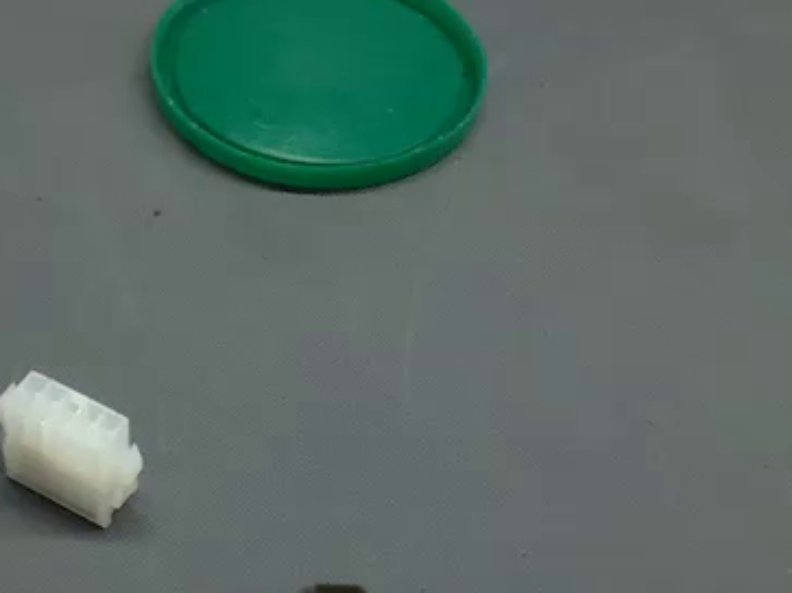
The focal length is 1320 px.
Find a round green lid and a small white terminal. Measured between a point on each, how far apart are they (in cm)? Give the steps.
Round green lid: at (317, 66), depth ≈ 34.4 cm
Small white terminal: at (68, 448), depth ≈ 24.8 cm
Offset across the image ≈ 10.5 cm
Depth offset = 34.4 - 24.8 = 9.6 cm
Distance = √(offset across the image² + depth offset²) = √(10.5² + 9.6²) = 14.2 cm
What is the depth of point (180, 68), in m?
0.34
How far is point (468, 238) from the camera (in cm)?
31.0
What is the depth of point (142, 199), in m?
0.32
